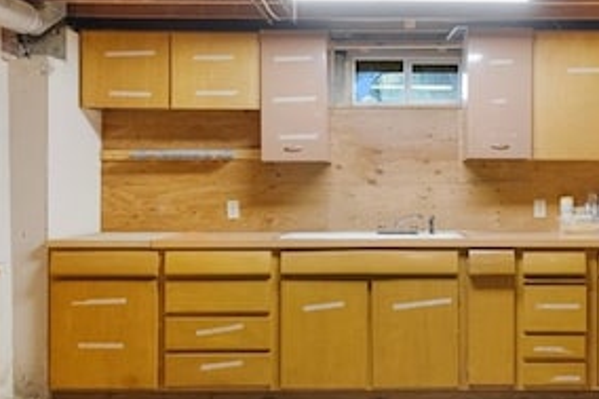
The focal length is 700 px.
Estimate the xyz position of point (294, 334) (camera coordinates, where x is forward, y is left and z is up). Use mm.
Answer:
(3857, 9, -719)

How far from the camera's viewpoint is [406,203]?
14.5 feet

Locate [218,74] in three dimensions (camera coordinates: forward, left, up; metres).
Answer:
(4.18, 0.46, 0.74)

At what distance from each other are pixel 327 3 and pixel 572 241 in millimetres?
1861

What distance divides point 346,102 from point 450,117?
0.67 metres

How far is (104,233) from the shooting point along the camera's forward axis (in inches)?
179

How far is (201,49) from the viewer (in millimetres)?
4189

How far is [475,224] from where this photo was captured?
434cm

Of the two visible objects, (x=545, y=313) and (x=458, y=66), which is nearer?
(x=545, y=313)

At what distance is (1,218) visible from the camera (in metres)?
3.95

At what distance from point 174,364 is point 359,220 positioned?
4.51ft

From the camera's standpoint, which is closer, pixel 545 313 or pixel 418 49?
pixel 545 313

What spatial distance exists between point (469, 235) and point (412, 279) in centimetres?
48

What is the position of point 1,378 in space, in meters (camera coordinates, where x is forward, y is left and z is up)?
(3.98, 1.52, -0.92)

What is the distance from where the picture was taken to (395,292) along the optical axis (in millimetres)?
3787

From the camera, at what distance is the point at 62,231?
415cm

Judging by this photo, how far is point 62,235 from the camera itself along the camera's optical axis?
4.14 meters

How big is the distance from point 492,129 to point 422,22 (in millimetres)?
777

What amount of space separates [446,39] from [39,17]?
2.33m

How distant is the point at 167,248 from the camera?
3.90m
